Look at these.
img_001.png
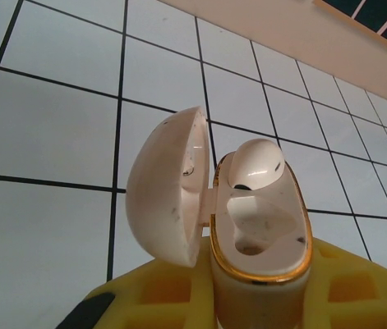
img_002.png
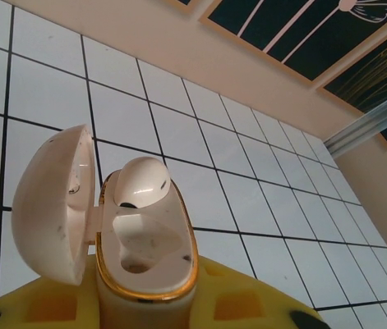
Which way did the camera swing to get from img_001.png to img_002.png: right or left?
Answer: right
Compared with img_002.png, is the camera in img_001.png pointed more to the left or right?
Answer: left
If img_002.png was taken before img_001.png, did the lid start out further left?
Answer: yes
